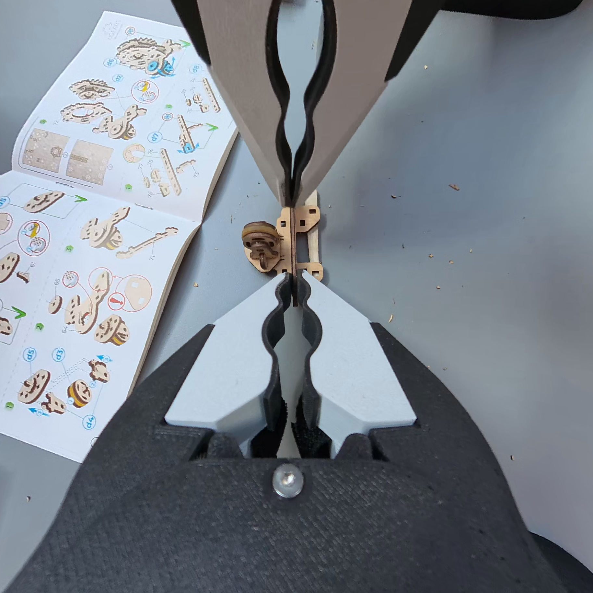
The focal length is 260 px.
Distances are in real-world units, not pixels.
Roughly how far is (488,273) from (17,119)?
346mm

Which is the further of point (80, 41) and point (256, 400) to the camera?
point (80, 41)

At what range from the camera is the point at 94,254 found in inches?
6.23

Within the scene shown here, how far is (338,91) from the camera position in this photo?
0.089 metres

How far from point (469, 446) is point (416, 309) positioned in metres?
0.110

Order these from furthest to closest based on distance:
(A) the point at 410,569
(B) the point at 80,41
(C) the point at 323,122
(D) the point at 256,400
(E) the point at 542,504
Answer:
(B) the point at 80,41
(E) the point at 542,504
(C) the point at 323,122
(D) the point at 256,400
(A) the point at 410,569

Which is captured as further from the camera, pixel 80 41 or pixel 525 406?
pixel 80 41

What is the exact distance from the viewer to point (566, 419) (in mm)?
145

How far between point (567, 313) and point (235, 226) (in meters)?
0.212

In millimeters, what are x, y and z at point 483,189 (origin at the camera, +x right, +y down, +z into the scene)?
(126, -72, 176)

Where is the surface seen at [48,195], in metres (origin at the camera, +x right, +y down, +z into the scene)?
(-0.163, -0.066, 0.172)

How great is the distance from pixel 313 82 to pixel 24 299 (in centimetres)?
19.6

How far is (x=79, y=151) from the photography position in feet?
0.585

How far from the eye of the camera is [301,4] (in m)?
0.213

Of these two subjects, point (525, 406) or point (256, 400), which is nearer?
point (256, 400)

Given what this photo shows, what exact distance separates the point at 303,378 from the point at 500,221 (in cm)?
16.3

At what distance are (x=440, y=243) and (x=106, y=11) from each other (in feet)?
1.044

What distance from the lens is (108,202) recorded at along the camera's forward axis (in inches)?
6.92

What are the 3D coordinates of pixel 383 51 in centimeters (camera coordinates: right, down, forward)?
(2.6, -7.5, 8.0)

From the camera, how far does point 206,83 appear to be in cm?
19.5

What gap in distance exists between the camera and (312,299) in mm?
109

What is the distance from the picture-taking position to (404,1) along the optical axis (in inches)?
2.82

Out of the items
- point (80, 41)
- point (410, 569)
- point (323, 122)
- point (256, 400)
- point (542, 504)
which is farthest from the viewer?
point (80, 41)
